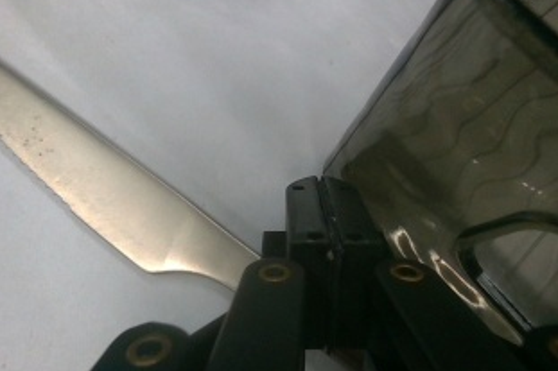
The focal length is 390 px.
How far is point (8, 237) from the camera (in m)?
0.099
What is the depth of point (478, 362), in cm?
5.1
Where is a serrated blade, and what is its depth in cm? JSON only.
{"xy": [79, 180], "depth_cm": 10.6}
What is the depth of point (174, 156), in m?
0.112
